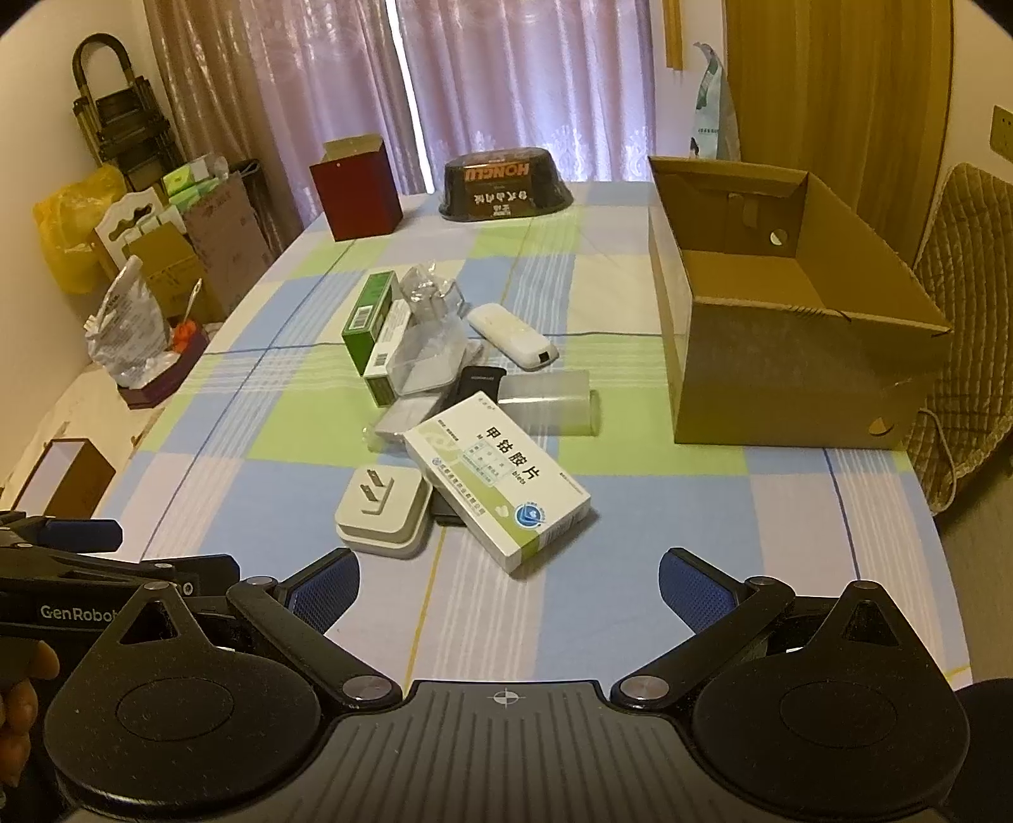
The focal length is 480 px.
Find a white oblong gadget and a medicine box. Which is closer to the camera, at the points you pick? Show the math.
White oblong gadget: pixel (504, 330), depth ≈ 45.2 cm
Medicine box: pixel (501, 484), depth ≈ 30.6 cm
Depths: 30.6 < 45.2
Closer: medicine box
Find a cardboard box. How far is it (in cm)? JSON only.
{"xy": [799, 332], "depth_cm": 25.2}
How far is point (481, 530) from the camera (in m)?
0.29
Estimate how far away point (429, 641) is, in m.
0.27
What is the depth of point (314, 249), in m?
0.70
